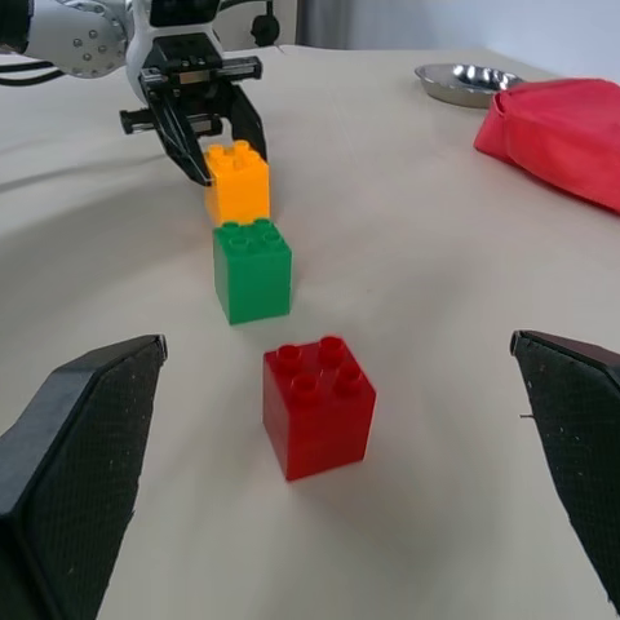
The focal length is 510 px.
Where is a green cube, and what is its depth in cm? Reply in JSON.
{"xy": [252, 255], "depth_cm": 24.0}
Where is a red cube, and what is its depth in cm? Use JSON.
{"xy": [318, 394], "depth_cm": 16.8}
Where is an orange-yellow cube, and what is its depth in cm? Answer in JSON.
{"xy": [238, 196], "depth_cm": 31.1}
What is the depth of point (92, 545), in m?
0.07
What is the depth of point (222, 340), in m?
0.24
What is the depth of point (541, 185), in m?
0.43
